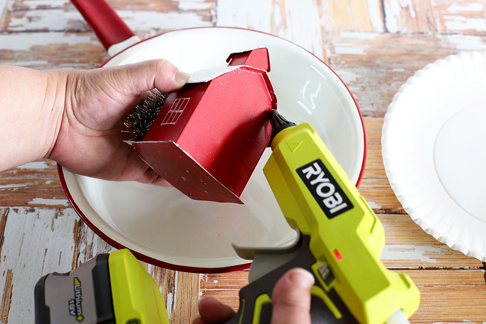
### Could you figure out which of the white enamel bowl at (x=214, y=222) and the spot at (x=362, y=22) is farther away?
the spot at (x=362, y=22)

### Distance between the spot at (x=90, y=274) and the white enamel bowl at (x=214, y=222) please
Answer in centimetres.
14.8 cm

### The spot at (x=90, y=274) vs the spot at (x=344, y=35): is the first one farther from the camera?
no

